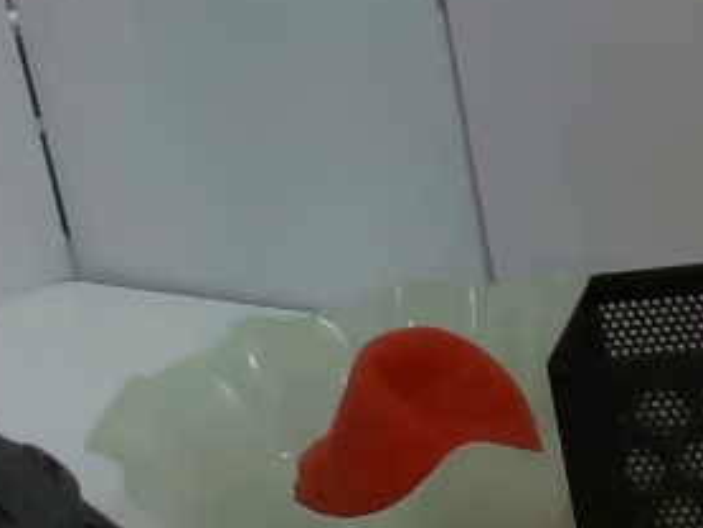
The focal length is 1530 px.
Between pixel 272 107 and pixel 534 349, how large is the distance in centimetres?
26.6

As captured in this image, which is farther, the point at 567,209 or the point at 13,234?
the point at 13,234

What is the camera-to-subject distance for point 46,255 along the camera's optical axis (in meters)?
1.029

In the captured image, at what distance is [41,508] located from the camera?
0.387 m

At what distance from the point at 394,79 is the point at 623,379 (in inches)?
15.14

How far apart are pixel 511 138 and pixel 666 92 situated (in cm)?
9.3

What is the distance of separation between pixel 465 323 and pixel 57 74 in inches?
17.37

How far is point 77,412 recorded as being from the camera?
76.4 centimetres

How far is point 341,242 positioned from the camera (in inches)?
31.93

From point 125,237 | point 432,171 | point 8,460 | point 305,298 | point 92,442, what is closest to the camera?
point 8,460

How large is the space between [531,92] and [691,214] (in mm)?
93

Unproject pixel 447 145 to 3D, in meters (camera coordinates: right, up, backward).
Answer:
(0.046, 0.056, -0.725)

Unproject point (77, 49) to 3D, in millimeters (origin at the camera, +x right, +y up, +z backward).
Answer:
(-169, 133, -950)

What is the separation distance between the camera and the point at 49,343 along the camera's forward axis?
0.892 meters

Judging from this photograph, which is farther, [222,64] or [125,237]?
[125,237]

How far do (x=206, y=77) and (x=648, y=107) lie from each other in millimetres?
308

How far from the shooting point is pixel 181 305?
36.18 inches

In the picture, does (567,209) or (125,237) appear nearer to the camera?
(567,209)

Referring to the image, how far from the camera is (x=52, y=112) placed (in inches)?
39.36

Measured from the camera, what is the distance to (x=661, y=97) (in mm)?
619

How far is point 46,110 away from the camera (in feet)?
3.296

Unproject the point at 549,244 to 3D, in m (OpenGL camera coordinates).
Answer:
(0.090, 0.009, -0.695)

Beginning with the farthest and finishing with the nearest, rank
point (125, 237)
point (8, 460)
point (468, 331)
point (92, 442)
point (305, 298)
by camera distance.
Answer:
point (125, 237), point (305, 298), point (468, 331), point (92, 442), point (8, 460)
